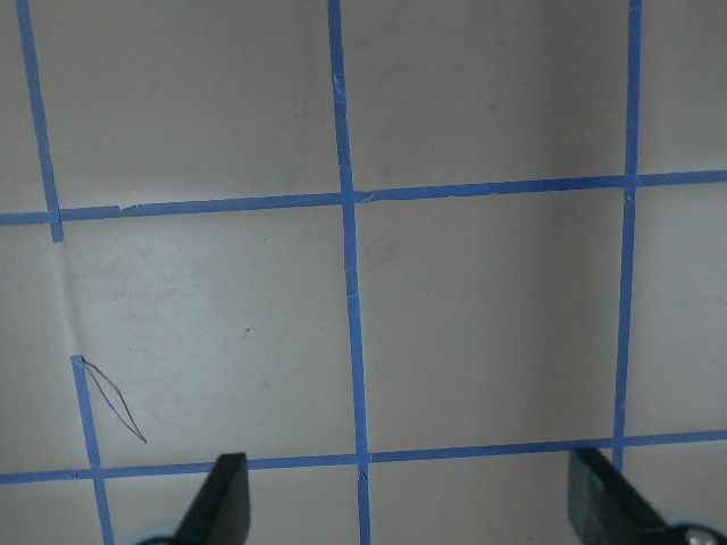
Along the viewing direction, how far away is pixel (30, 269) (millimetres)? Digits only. 452
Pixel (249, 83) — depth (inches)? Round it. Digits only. 17
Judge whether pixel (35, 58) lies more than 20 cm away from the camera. yep
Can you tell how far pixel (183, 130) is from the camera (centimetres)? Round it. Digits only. 43
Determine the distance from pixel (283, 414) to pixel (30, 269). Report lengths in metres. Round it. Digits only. 0.25
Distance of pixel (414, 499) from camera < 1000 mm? yep
